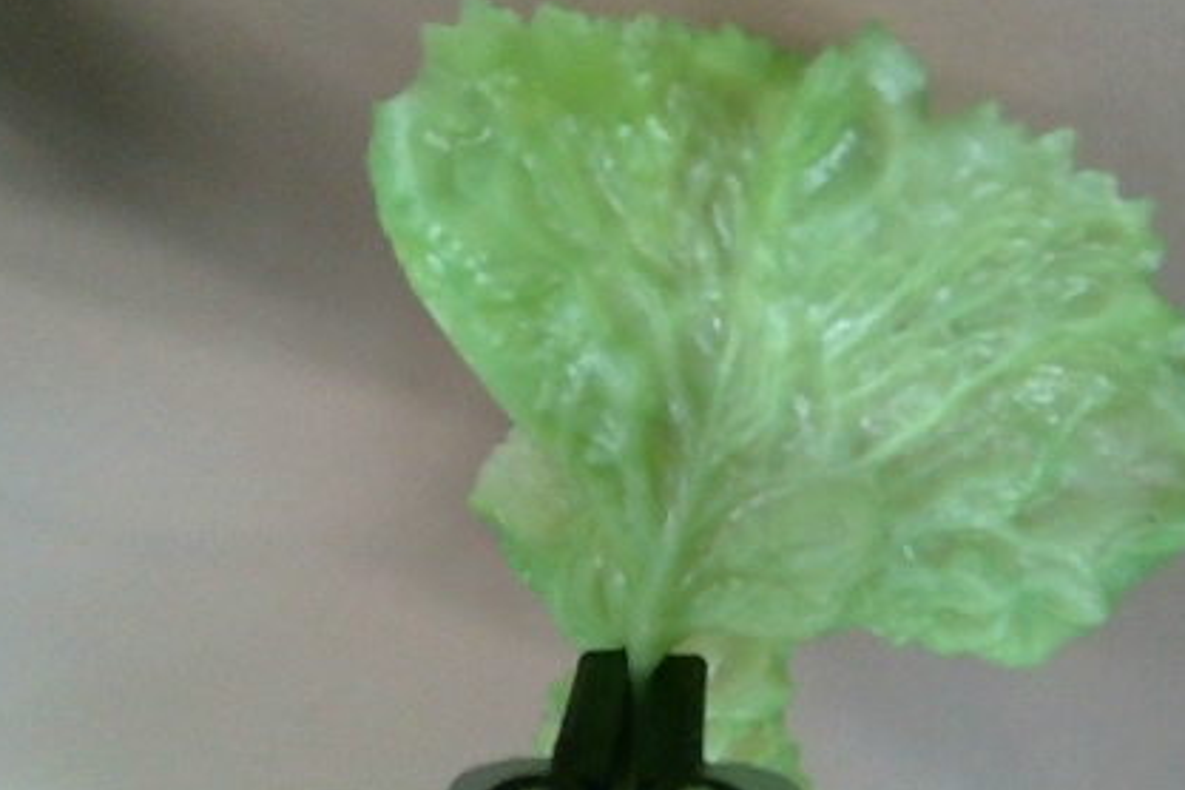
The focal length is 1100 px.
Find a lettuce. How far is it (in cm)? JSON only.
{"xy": [836, 359], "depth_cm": 16.1}
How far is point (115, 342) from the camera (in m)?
0.23
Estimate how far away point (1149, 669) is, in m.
0.24
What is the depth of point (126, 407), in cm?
24.2
